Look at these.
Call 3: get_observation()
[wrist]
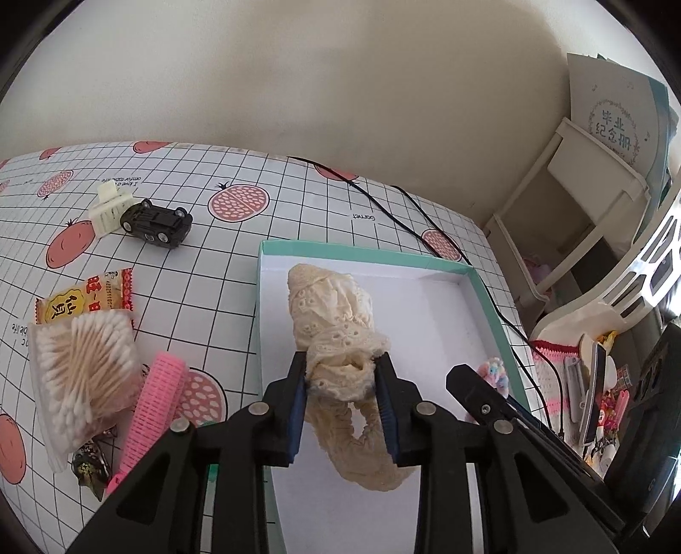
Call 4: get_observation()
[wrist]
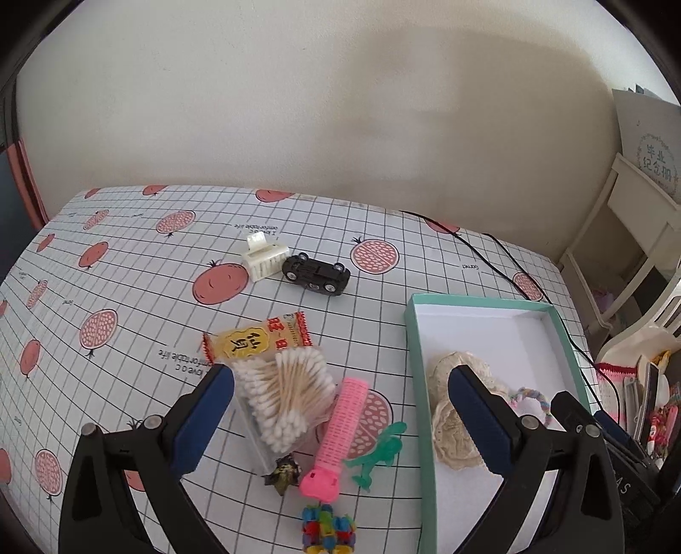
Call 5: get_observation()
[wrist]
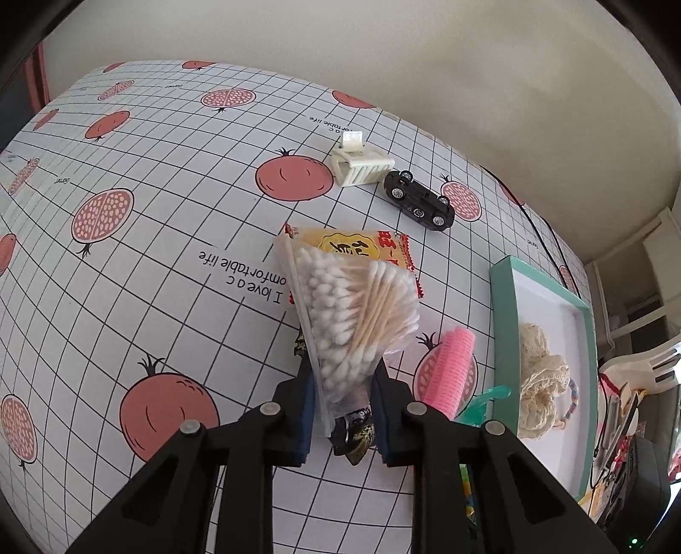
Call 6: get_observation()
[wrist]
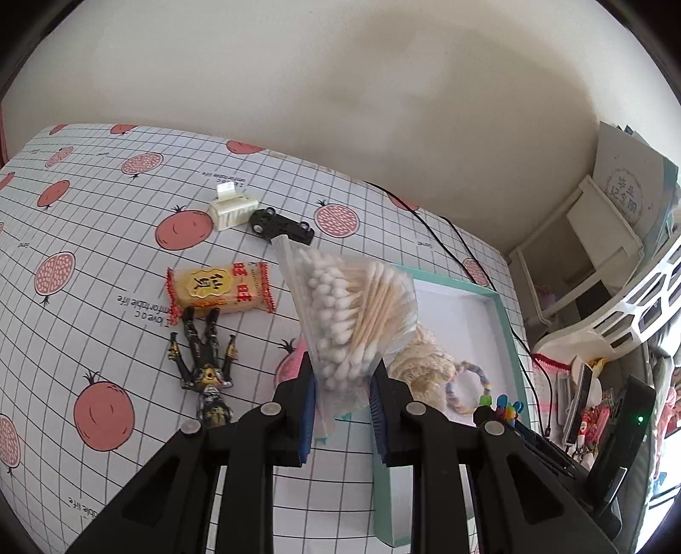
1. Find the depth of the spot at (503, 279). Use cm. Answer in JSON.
{"estimate_cm": 44.7}
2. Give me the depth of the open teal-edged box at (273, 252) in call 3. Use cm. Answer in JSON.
{"estimate_cm": 20.1}
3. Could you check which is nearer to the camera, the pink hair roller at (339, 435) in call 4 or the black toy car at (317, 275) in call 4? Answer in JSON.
{"estimate": "pink hair roller"}
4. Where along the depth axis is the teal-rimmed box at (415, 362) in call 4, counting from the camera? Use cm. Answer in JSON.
{"estimate_cm": 23.2}
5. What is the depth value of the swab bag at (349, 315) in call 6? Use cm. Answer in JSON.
{"estimate_cm": 11.2}
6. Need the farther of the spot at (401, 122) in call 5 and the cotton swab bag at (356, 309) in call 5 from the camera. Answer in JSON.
{"estimate": "spot at (401, 122) in call 5"}
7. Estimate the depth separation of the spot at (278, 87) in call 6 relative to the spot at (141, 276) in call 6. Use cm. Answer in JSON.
{"estimate_cm": 13.9}
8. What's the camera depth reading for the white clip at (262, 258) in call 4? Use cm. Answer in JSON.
{"estimate_cm": 27.9}
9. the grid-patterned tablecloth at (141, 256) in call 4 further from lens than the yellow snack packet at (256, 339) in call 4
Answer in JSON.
{"estimate": true}
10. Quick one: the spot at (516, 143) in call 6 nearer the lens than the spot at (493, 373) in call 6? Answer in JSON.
{"estimate": false}
